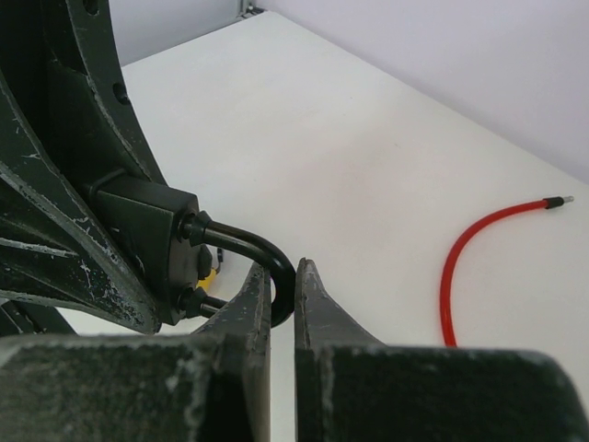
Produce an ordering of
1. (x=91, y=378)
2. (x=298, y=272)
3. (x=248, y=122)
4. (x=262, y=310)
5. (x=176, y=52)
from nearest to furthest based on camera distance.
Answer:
(x=91, y=378), (x=262, y=310), (x=298, y=272), (x=248, y=122), (x=176, y=52)

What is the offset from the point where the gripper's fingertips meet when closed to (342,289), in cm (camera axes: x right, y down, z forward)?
(6.2, 6.3, 32.5)

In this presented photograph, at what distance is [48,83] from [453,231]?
1.719 feet

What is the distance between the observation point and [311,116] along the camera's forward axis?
66.8 cm

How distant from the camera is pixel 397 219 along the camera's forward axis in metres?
0.56

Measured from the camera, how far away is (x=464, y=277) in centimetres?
51.2

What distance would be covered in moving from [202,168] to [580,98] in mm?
589

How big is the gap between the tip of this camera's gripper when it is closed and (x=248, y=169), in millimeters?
435

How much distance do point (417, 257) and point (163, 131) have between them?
1.338 ft

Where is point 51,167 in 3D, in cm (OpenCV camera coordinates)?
(-7.4, -1.6, 11.8)

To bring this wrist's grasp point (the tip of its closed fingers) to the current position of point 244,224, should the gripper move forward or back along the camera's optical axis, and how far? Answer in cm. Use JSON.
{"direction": "forward", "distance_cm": 36.1}

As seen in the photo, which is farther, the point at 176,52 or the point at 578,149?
the point at 176,52

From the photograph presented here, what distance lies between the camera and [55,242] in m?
0.13

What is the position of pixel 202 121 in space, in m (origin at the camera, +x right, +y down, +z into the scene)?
(-0.146, -0.157, 0.619)

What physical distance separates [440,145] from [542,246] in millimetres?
223

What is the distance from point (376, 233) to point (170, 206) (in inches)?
17.00

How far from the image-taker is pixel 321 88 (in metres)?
0.72

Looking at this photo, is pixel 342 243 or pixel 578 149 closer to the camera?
pixel 342 243

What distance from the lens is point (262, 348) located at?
8.8 centimetres

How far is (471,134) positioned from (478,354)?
29.62 inches

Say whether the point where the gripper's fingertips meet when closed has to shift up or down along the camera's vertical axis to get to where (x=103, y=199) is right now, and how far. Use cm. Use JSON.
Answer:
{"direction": "up", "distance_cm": 2.5}

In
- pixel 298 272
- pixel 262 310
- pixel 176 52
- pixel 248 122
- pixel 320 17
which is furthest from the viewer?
pixel 320 17

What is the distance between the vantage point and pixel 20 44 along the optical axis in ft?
0.42

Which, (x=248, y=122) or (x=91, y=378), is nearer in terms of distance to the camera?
(x=91, y=378)

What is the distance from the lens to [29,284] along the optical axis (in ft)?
0.45

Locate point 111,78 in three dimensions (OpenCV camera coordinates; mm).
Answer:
(-68, -53, 146)

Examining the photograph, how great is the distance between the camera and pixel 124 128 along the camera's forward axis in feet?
0.49
